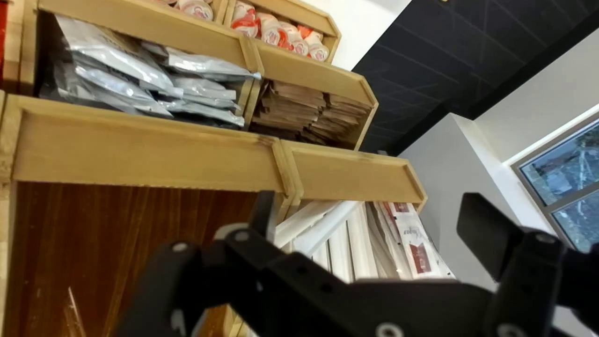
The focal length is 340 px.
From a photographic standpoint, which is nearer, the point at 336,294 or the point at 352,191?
the point at 336,294

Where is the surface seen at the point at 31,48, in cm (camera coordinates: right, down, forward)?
(-17.5, -7.8, 22.2)

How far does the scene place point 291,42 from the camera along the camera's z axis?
17.17 inches

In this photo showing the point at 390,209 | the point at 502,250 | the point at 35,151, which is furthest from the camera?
the point at 390,209

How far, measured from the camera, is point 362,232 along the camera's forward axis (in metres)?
0.303

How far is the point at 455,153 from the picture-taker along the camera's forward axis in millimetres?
2110

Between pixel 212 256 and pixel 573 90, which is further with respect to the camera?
pixel 573 90

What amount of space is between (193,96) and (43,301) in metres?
0.167

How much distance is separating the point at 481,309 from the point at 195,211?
0.639 ft

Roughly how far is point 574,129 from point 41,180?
2446 millimetres

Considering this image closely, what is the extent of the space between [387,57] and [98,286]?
5.737 feet

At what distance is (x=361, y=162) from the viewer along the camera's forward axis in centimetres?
32.1

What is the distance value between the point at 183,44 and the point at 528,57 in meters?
2.312

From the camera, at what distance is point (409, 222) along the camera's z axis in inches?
12.41

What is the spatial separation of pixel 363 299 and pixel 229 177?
0.160 m

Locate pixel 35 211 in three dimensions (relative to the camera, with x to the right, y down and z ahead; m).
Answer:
(-0.146, 0.023, 0.188)

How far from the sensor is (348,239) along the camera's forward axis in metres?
0.295

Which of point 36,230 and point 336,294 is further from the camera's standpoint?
point 36,230

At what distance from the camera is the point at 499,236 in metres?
0.128

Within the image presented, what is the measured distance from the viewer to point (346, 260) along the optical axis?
0.287 meters

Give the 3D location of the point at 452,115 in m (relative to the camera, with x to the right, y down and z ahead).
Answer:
(0.952, -0.346, 2.181)

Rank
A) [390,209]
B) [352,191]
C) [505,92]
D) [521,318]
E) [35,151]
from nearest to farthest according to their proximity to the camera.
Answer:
[521,318]
[35,151]
[352,191]
[390,209]
[505,92]

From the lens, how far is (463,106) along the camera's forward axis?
225.2 centimetres
